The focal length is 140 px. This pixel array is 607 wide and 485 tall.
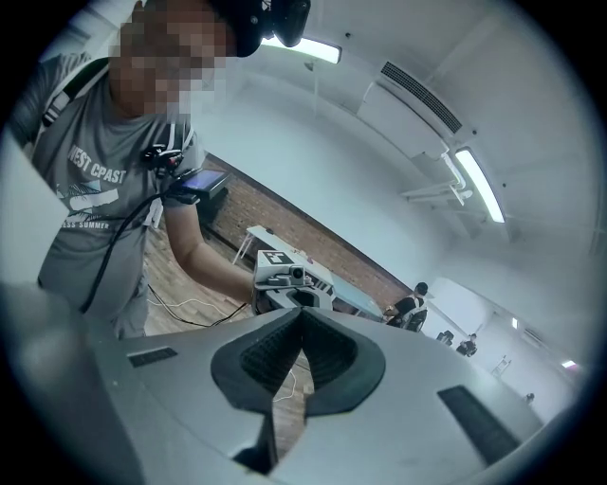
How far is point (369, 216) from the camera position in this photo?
9.072 feet

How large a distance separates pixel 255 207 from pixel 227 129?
2.019 meters

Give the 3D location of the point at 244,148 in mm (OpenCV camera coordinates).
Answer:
(-1275, -1962, 2618)

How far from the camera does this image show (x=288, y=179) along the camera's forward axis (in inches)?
106.79

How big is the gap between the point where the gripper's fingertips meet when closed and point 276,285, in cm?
13.3

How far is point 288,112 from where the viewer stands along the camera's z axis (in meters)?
2.415

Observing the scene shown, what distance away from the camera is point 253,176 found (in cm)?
273.3

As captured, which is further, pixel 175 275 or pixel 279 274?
pixel 175 275

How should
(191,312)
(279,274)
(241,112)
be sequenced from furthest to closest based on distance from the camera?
(241,112), (191,312), (279,274)

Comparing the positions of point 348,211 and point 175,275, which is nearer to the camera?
point 175,275

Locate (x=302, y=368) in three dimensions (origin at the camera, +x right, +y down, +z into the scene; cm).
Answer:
(-2.3, 171.7, 151.7)

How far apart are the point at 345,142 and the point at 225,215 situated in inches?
118.73

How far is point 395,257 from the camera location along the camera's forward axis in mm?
2898

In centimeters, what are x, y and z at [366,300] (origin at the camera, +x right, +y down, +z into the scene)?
(131.9, 129.0, 271.8)

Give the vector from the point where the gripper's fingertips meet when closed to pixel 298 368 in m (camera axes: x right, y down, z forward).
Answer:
(-0.064, 1.626, 1.361)

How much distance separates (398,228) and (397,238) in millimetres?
211

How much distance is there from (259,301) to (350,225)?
282.0 cm

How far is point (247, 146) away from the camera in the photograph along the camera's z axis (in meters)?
2.610

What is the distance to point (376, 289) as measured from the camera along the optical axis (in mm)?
3188

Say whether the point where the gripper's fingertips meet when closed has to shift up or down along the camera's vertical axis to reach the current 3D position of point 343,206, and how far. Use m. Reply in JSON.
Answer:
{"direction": "up", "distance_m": 0.727}

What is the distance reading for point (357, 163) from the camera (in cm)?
256.7

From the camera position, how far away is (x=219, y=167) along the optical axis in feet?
8.993

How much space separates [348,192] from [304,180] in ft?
2.963

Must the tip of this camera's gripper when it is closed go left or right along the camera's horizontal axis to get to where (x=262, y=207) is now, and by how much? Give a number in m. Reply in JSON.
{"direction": "left", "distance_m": 0.871}

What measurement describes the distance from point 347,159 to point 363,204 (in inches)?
37.72

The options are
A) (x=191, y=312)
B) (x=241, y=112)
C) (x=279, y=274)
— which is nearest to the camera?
(x=279, y=274)
